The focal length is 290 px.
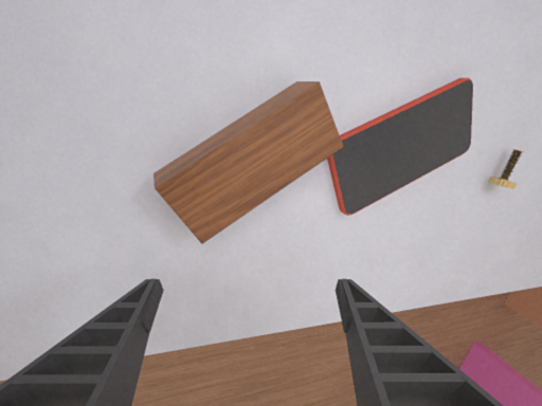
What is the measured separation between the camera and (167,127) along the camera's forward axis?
0.582 ft

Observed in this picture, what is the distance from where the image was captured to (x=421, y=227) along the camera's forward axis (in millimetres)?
308

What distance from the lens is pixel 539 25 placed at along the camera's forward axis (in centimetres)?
26.2

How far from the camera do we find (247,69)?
18.2 centimetres

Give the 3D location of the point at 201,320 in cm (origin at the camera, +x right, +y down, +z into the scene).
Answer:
(-5.9, 10.0, 24.4)

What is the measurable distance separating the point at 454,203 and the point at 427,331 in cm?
193.6

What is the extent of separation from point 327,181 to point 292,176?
0.06 meters

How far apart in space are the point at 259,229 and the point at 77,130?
13.7 cm

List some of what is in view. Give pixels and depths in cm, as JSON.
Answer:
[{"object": "bolt", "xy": [507, 171], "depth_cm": 30.6}, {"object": "block", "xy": [250, 160], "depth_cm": 17.1}, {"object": "phone", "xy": [402, 146], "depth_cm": 24.4}]

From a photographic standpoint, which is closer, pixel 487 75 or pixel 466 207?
pixel 487 75

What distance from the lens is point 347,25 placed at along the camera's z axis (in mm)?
196

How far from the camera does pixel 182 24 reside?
0.16 meters

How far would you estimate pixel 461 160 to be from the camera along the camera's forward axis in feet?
0.95

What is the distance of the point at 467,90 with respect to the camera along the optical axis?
24.8 cm

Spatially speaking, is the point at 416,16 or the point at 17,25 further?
the point at 416,16

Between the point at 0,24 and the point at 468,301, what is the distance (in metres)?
2.42

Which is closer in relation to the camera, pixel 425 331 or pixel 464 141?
pixel 464 141

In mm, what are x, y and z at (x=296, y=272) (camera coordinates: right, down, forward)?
(24, 64, 264)
